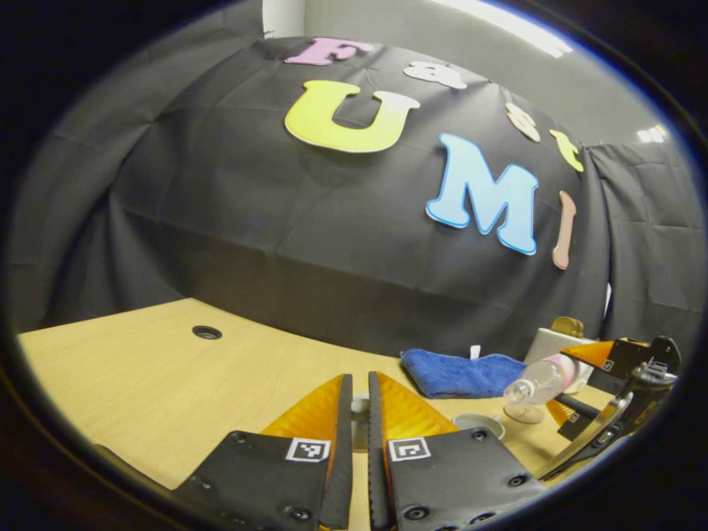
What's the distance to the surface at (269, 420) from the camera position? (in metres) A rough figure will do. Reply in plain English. From the lens, the surface at (269, 420) is about 0.19 m away.
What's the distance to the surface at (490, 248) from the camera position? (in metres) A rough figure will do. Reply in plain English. From the lens, the surface at (490, 248) is about 0.56 m away.
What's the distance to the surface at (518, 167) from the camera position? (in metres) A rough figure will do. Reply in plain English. From the lens, the surface at (518, 167) is about 0.58 m away.
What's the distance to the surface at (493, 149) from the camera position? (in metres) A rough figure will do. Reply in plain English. From the lens, the surface at (493, 149) is about 0.58 m away.
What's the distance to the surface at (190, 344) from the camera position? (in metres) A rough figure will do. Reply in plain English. From the lens, the surface at (190, 344) is about 0.29 m away.
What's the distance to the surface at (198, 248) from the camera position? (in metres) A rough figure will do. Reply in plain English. From the lens, the surface at (198, 248) is about 0.47 m away.
